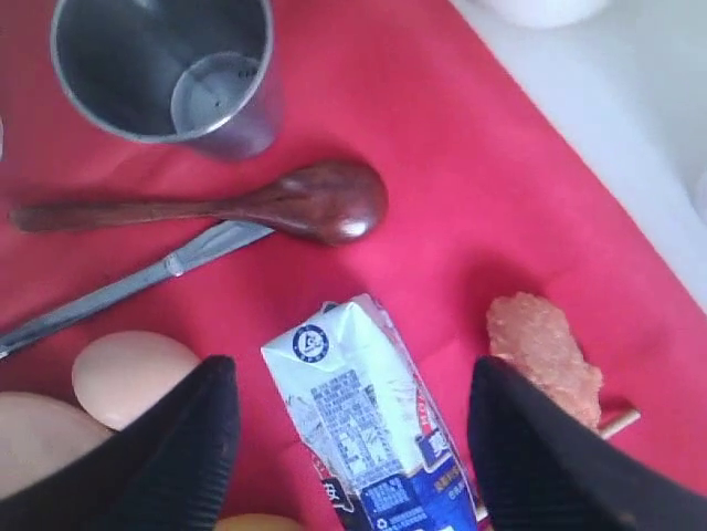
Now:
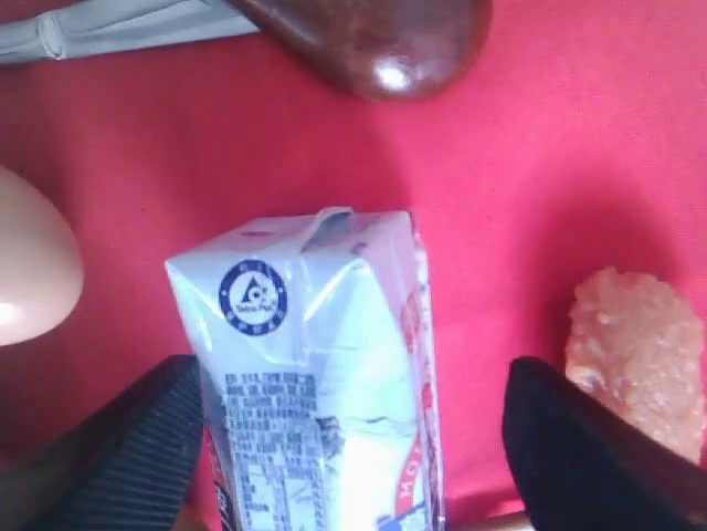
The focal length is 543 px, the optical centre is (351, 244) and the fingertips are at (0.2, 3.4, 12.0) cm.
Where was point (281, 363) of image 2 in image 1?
[335, 369]
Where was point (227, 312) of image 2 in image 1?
[300, 356]
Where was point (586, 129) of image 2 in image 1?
[459, 228]
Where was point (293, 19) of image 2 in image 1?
[289, 220]
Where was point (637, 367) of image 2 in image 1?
[525, 343]
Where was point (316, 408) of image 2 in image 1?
[360, 385]
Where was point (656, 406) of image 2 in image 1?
[545, 362]
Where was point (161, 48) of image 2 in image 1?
[228, 253]
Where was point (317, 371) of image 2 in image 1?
[354, 366]
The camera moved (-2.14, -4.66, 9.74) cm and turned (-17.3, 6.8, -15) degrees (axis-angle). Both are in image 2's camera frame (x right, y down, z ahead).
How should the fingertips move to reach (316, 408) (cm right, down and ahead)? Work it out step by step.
Same point in image 1: (360, 385)
Lens distortion: small
With the camera's turn undone = (360, 385) rotated by (17.3, -6.8, 15) degrees = (281, 209)
Disparity in y = 209 - 408 = -199 px
Pixels from centre = 209 - 244 = -35 px
Depth = (focal length × move down - pixels from centre × move ahead) / disparity = (543 × (-4.66) - (-35) × 9.74) / (-199) = (-2530.38 - (-340.9)) / (-199) = -2189.48 / (-199) = 11.0 cm
Right of the camera = (x - centre x) × depth / focal length = (316 - 351) × 11.0 / 543 = -0.7 cm
Down from the camera = (y - centre y) × depth / focal length = (408 - 244) × 11.0 / 543 = 3.3 cm
Offset = (right, down, depth) - fingertips = (-0.7, 3.3, 11.0) - (0.2, 3.4, 12.0) = (-0.9, -0.1, -1.0) cm
Would the fingertips close on that exact spot? yes
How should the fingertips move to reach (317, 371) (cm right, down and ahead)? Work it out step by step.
Same point in image 1: (354, 366)
Lens distortion: small
With the camera's turn undone = (354, 366) rotated by (17.3, -6.8, 15) degrees = (280, 190)
Disparity in y = 190 - 371 = -181 px
Pixels from centre = 190 - 244 = -54 px
Depth = (focal length × move down - pixels from centre × move ahead) / disparity = (543 × (-4.66) - (-54) × 9.74) / (-181) = (-2530.38 - (-525.96)) / (-181) = -2004.42 / (-181) = 11.1 cm
Right of the camera = (x - centre x) × depth / focal length = (317 - 351) × 11.1 / 543 = -0.7 cm
Down from the camera = (y - centre y) × depth / focal length = (371 - 244) × 11.1 / 543 = 2.6 cm
Offset = (right, down, depth) - fingertips = (-0.7, 2.6, 11.1) - (0.2, 3.4, 12.0) = (-0.9, -0.8, -0.9) cm
Would the fingertips close on that exact spot? maybe
